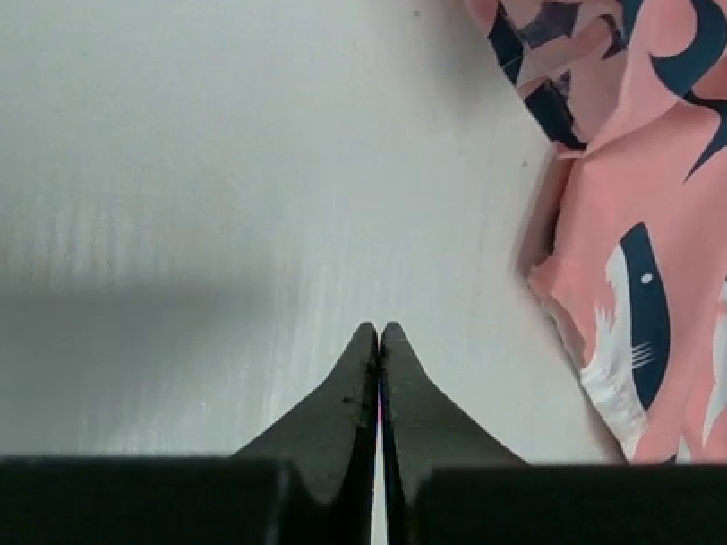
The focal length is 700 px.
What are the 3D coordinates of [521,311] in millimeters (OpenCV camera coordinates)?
(53, 12, 232)

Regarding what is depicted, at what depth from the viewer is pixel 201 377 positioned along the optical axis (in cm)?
14.6

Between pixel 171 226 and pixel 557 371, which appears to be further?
pixel 557 371

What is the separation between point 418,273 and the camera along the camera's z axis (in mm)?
192

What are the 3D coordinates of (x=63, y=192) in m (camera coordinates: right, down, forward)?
(-0.052, -0.014, 0.122)

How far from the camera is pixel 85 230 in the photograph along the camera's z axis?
0.413 ft

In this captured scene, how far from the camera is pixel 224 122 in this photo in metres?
0.143

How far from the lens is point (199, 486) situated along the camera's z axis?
0.034 meters

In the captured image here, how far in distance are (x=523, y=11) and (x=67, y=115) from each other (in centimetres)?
11.2

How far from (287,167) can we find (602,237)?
0.136 metres

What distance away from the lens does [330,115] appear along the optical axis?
0.163 m

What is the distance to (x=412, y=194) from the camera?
0.186 meters

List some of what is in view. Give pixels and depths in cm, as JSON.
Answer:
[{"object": "pink leg hem", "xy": [647, 343], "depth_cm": 27.6}]

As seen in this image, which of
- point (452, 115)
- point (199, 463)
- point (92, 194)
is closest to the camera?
point (199, 463)

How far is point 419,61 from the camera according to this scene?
7.19 inches

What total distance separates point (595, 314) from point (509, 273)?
1.93 inches

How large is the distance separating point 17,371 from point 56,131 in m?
0.042

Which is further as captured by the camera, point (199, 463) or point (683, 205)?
point (683, 205)
